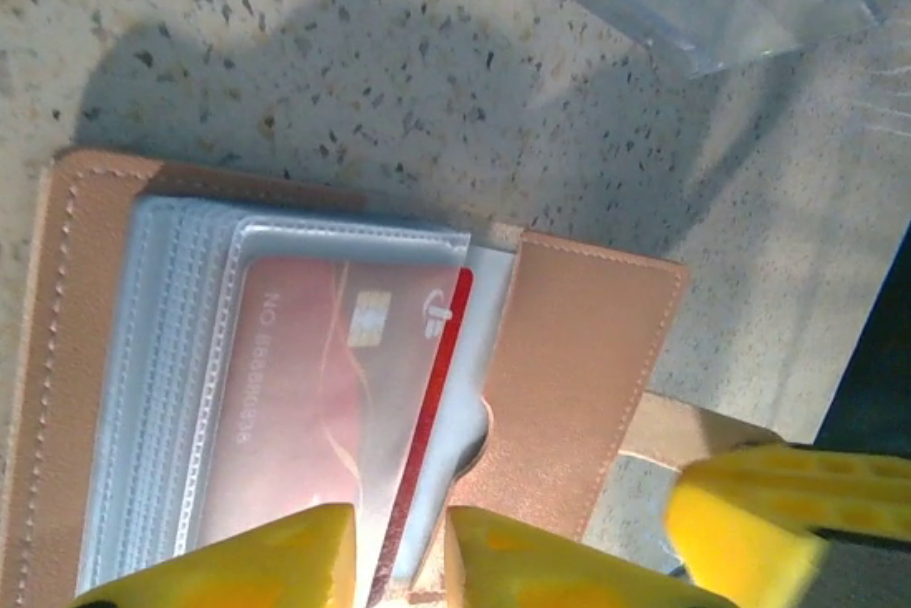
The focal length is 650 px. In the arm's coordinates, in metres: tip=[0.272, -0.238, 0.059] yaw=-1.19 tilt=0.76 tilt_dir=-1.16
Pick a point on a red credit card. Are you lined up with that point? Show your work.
Red credit card: at (333, 337)
Going straight down, the gripper lands at: (277, 439)
Offset right in the image ≈ 0.013 m
Offset up in the image ≈ 0.016 m
Image right, in the arm's axes = (cos(yaw), sin(yaw)) = (cos(-1.19), sin(-1.19)) = (0.372, -0.928)
Image up, in the arm's axes = (-sin(yaw), cos(yaw)) = (0.928, 0.372)
Move = offset right · image right + offset up · image up = 0.013 · (0.372, -0.928) + 0.016 · (0.928, 0.372) = (0.020, -0.006) m
New position = tip + move = (0.272, -0.238) + (0.020, -0.006) = (0.292, -0.244) m
Length of the move = √(0.020² + (-0.006)²) = 0.021 m
Lined up (within 0.02 m)? 0.021 ≥ 0.02, so no
